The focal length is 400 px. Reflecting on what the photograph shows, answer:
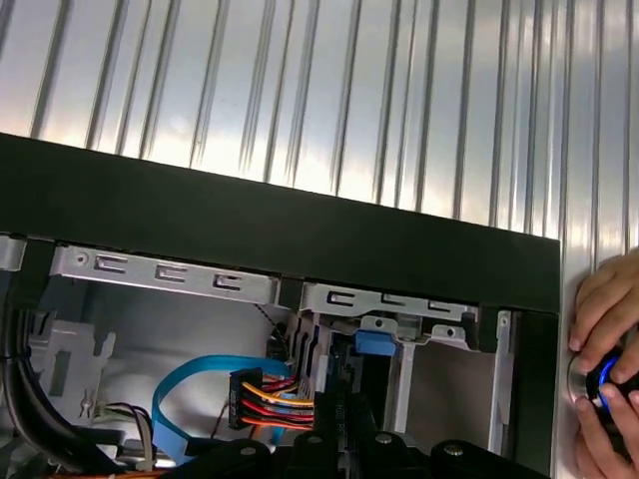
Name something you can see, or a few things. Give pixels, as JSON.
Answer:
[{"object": "blue ribbon cable", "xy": [171, 381]}]

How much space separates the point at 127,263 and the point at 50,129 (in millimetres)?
231

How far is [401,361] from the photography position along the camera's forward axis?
183mm

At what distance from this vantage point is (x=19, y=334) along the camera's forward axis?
0.543ft

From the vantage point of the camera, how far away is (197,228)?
6.00 inches

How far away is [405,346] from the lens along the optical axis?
183mm

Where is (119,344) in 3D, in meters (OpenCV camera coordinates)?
(-0.153, 0.077, 0.299)

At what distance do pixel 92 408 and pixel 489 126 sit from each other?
40.9cm

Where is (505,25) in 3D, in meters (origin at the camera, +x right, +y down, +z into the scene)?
(0.196, -0.231, 0.412)

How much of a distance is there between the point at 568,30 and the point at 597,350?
13.38 inches

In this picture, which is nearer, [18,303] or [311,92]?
[18,303]

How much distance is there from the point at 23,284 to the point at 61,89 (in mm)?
239

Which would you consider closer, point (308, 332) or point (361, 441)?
point (361, 441)

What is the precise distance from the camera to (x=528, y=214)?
391 mm

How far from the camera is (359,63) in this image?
1.213ft

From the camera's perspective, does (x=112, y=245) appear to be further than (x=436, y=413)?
No

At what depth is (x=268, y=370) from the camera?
21.7 cm

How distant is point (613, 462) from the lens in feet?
1.082
